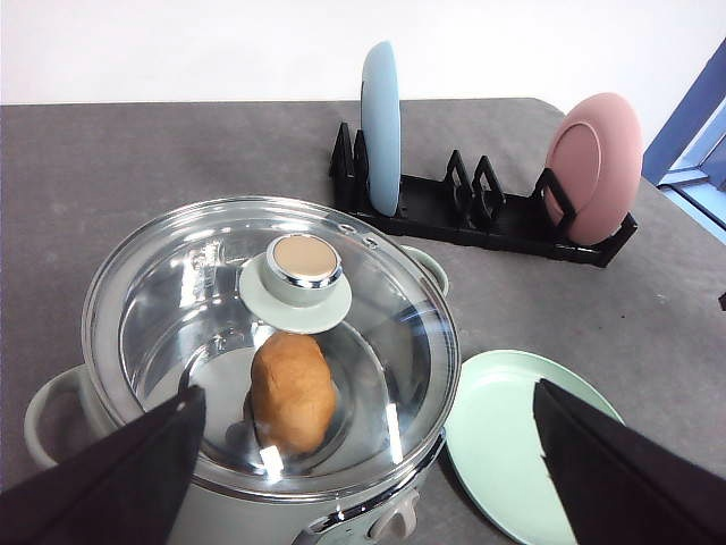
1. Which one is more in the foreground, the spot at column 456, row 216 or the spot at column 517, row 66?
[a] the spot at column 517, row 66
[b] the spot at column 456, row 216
b
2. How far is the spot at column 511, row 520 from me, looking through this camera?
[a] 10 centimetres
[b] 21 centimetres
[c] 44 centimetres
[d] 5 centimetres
c
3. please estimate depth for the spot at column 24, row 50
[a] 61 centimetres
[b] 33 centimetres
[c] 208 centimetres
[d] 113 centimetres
a
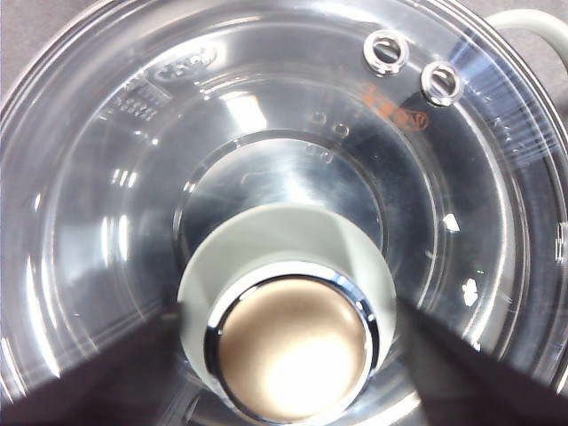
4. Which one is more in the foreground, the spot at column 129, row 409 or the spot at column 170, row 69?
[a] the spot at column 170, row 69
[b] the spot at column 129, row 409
b
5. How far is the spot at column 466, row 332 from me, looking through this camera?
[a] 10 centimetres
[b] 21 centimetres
b
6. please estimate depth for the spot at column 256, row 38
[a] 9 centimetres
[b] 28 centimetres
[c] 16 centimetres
c
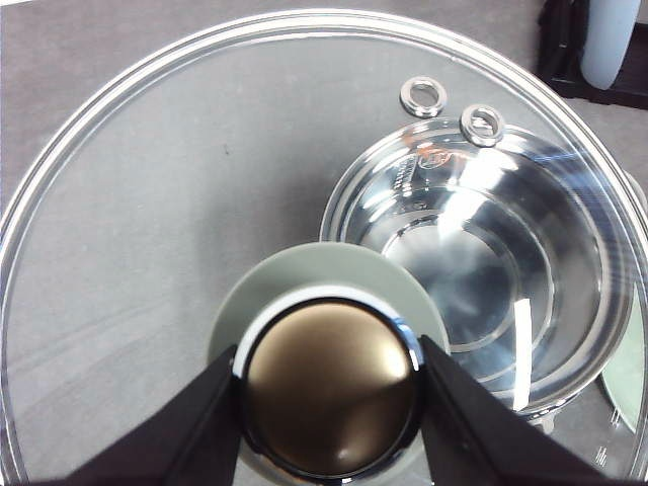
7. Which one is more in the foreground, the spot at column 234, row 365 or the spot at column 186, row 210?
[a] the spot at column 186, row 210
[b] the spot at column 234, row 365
b
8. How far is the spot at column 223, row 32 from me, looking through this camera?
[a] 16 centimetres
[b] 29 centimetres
a
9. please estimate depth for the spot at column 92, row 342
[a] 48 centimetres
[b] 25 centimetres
a
